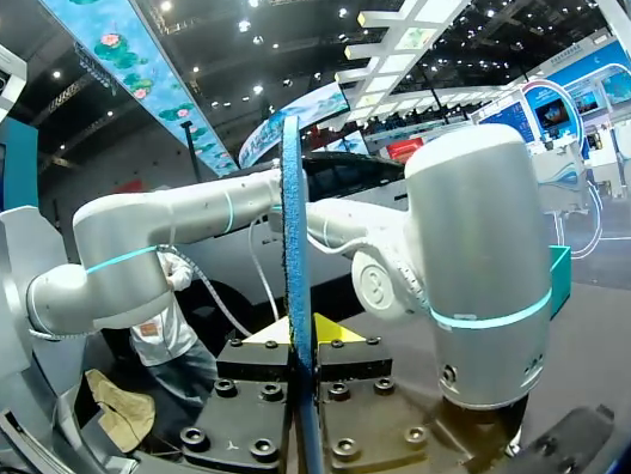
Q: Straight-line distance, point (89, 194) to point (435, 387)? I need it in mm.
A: I'd say 8024 millimetres.
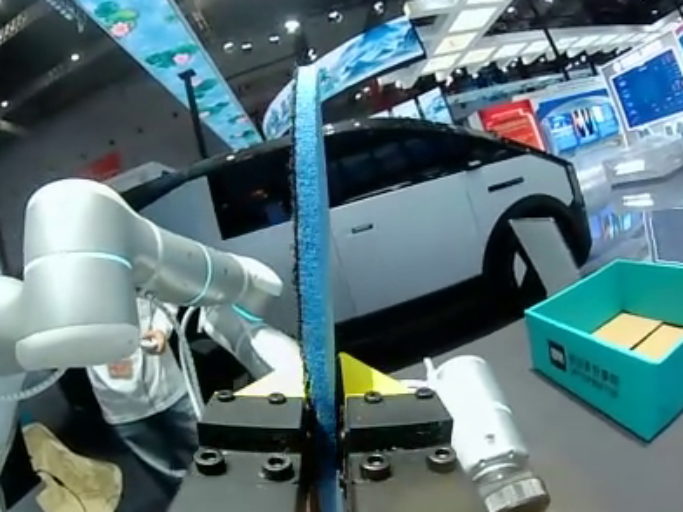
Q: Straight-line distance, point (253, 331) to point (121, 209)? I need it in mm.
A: I'd say 336 millimetres.
